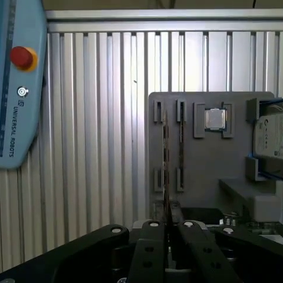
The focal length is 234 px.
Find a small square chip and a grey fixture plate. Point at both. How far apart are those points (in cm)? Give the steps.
Small square chip: at (215, 119), depth ≈ 37.4 cm
Grey fixture plate: at (219, 160), depth ≈ 38.6 cm
Gap in the image plane ≈ 6.6 cm
Depth gap = 38.6 - 37.4 = 1.2 cm
Total distance = √(gap in the image plane² + depth gap²) = √(6.6² + 1.2²) = 6.7 cm
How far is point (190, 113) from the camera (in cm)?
37.9
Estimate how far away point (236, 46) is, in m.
0.382
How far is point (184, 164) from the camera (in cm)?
38.6
